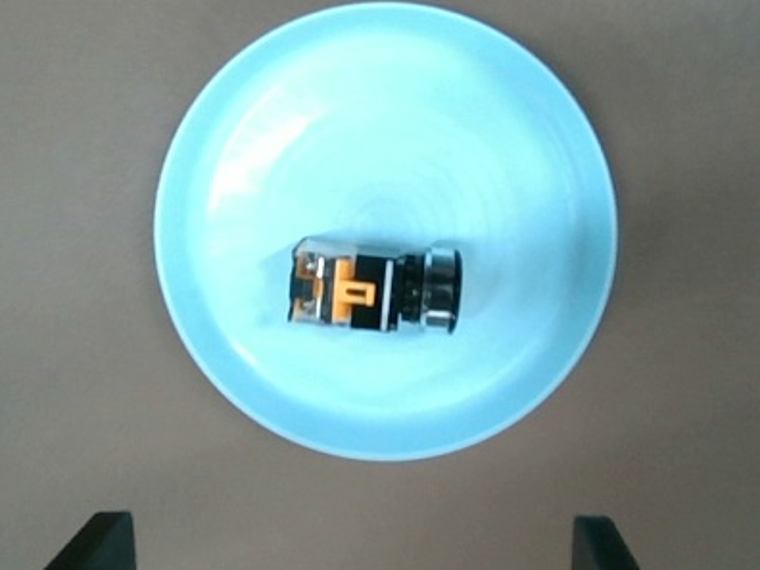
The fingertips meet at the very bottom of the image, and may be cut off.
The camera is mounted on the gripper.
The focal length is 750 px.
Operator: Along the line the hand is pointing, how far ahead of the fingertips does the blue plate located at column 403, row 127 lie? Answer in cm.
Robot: 15 cm ahead.
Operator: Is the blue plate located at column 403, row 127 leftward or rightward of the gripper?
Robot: Right, judging by the image.
